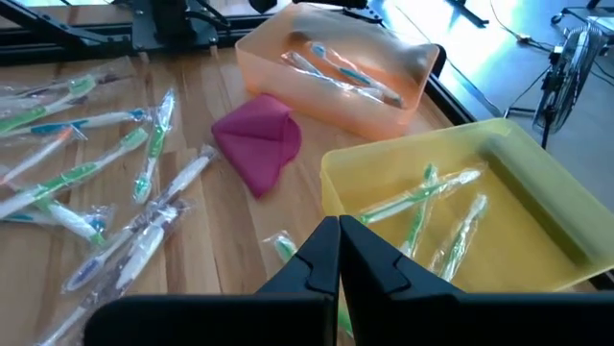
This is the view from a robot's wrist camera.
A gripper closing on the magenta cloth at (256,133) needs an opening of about 95 mm.
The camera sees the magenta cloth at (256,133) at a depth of 383 mm.
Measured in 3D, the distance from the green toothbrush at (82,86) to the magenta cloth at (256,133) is 238 mm.
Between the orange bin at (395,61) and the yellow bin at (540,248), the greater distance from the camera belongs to the orange bin.
